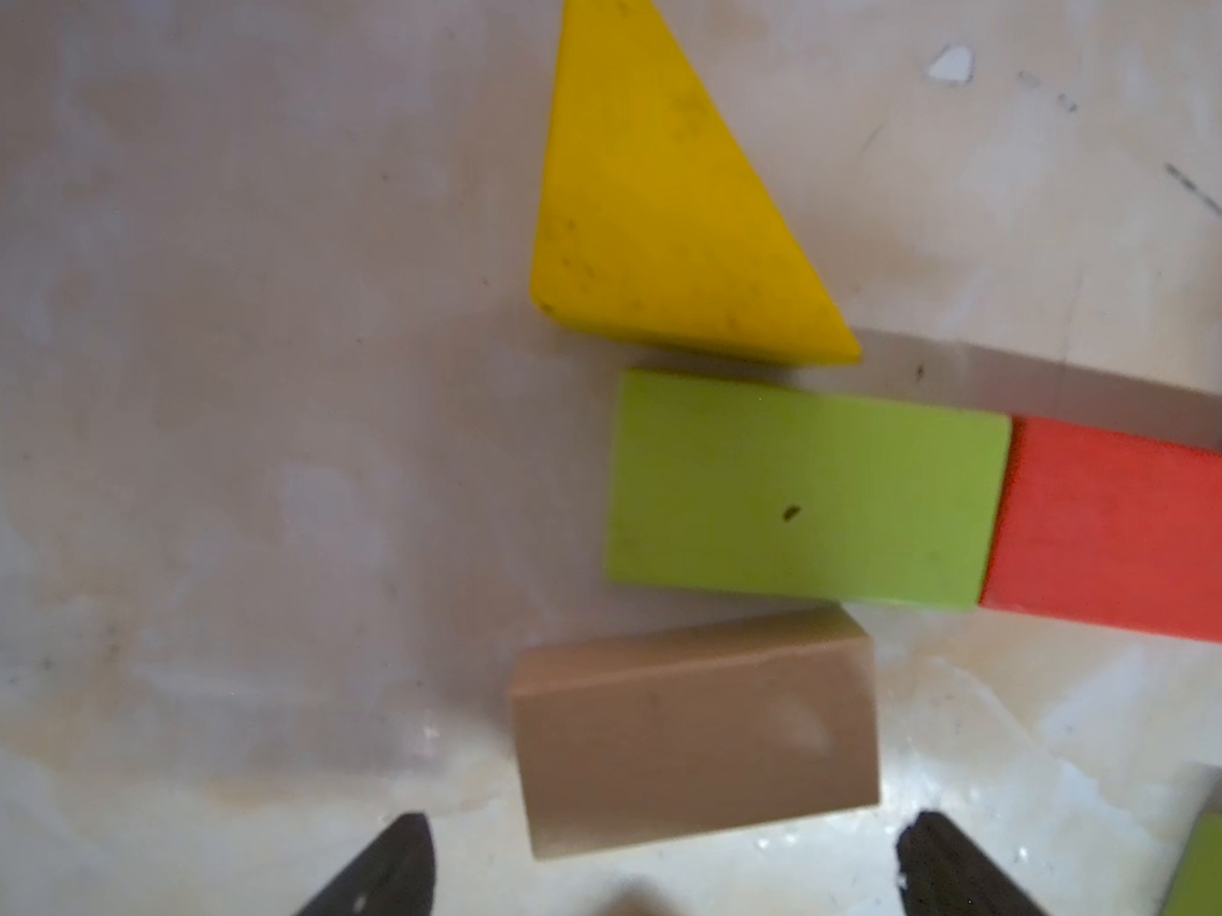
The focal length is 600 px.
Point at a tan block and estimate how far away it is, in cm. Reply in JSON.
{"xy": [689, 730], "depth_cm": 9.7}
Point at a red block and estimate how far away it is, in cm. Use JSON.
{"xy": [1163, 536], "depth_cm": 9.6}
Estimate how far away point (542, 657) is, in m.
0.10
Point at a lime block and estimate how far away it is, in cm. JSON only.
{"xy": [803, 492], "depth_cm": 9.0}
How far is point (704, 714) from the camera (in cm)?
9.6
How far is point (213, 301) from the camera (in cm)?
9.4
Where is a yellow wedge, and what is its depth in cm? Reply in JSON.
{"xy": [653, 197], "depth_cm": 6.8}
